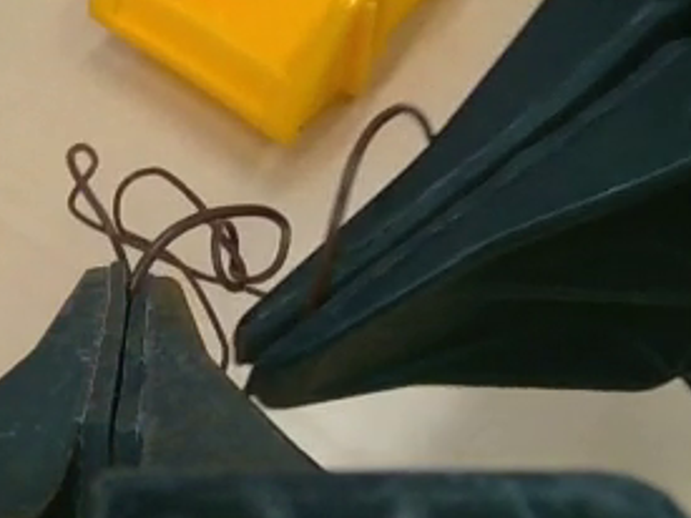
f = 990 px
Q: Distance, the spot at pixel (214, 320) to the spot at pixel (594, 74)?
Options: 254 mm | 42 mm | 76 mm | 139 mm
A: 254 mm
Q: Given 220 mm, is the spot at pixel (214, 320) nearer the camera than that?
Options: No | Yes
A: No
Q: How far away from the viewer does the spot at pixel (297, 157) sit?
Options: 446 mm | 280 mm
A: 446 mm
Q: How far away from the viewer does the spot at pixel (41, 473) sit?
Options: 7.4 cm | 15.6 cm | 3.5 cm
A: 7.4 cm
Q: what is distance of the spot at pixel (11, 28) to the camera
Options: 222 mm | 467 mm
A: 467 mm
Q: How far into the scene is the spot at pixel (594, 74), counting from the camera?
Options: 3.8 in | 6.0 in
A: 6.0 in
